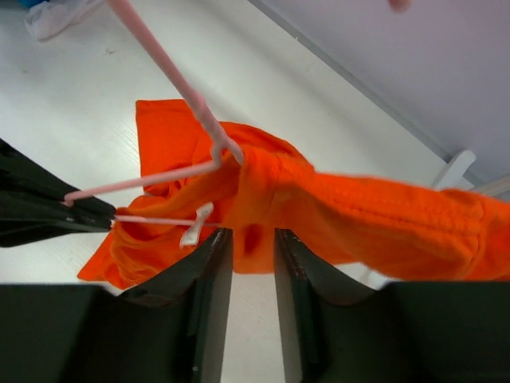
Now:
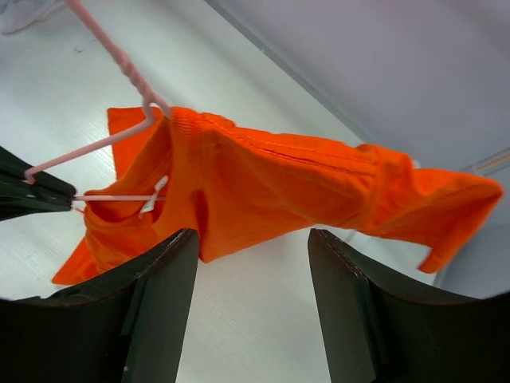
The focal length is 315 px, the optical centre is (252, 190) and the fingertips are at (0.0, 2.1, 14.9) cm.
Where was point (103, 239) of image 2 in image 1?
[131, 254]
